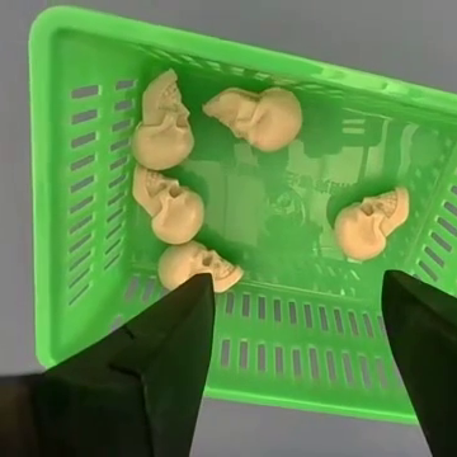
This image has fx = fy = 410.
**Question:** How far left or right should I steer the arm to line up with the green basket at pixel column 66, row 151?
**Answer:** Compared with the fingertips, the green basket at pixel column 66, row 151 sits off to the side by 6.3 cm to the left.

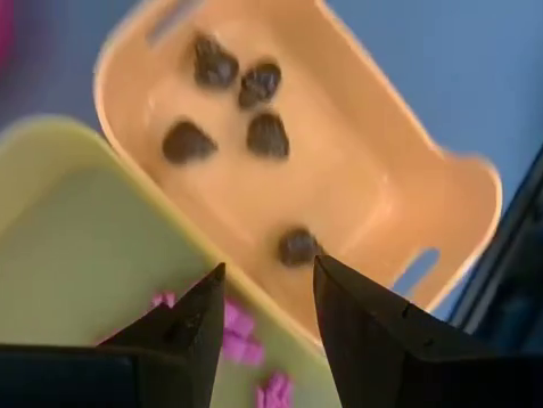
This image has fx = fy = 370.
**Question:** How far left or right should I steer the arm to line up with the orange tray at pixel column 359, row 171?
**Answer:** Compared with the fingertips, the orange tray at pixel column 359, row 171 sits off to the side by 6.1 cm to the right.

